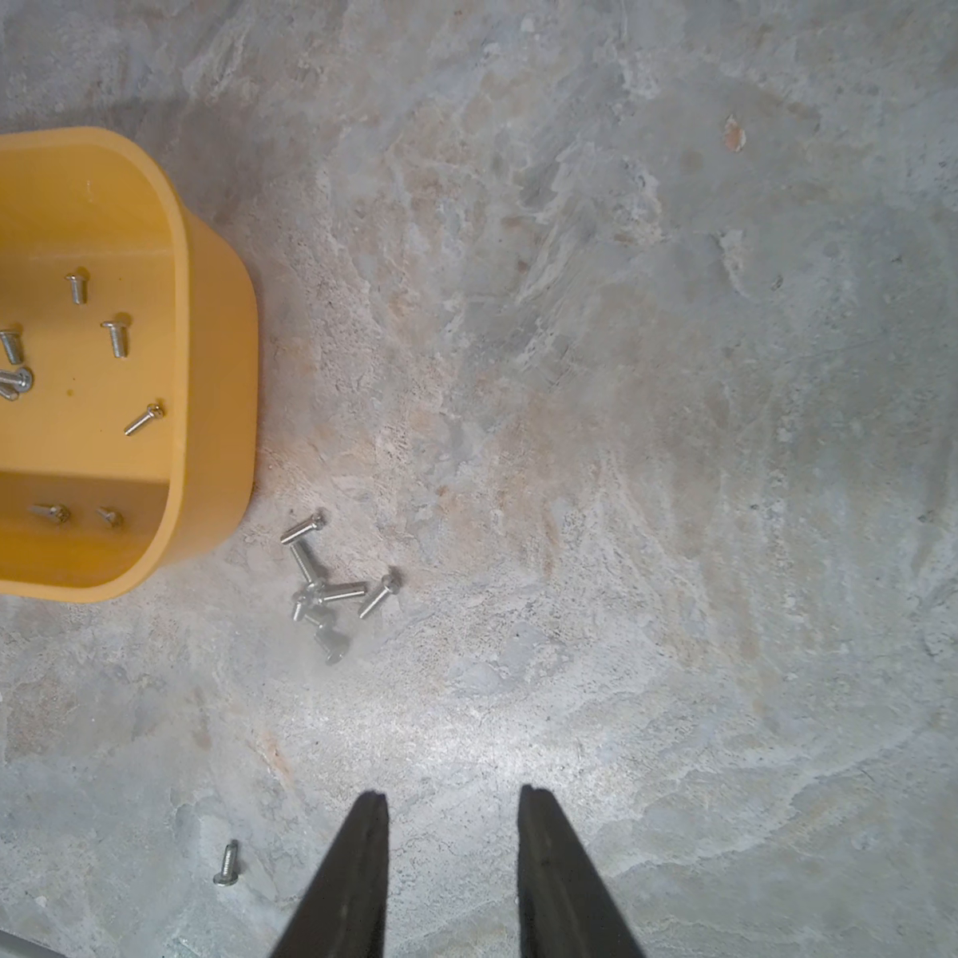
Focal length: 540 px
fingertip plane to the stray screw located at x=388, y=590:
0.14 m
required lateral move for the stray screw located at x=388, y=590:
Left
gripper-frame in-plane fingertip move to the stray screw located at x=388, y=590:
Left 0.03 m; down 0.06 m
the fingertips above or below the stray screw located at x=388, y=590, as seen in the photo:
Below
